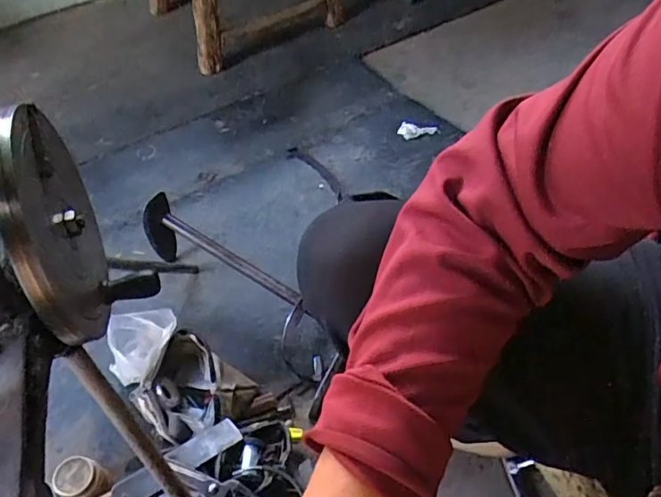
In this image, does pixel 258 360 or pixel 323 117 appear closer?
pixel 258 360

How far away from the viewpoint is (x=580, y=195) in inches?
9.70

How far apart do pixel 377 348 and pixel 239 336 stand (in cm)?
55.1

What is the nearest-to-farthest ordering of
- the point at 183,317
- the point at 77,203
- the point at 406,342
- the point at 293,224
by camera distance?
1. the point at 406,342
2. the point at 77,203
3. the point at 183,317
4. the point at 293,224

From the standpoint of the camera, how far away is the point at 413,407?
27.6 cm

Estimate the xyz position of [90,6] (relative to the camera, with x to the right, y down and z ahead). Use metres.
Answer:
(-0.480, -0.484, 1.061)

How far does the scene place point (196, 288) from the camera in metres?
0.85

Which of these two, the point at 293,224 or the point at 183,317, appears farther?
the point at 293,224

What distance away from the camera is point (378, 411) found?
272 mm

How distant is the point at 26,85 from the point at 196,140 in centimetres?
41.6

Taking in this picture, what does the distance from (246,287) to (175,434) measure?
0.29 metres

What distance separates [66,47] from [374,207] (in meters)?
0.91

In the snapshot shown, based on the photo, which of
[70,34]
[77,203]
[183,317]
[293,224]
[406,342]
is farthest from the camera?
[70,34]

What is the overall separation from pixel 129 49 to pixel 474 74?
653 mm

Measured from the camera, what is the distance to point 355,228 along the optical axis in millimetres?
405

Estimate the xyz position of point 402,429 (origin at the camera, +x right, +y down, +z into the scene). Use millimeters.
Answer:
(37, 92, 268)

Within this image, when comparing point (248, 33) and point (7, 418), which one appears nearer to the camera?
point (7, 418)

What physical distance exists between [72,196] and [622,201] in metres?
0.37

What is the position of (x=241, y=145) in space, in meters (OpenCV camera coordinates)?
(-0.163, -0.190, 0.979)

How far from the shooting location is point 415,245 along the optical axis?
0.30m

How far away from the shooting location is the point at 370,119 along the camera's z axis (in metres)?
0.97

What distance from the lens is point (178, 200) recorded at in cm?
94.4

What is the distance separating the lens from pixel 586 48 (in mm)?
985
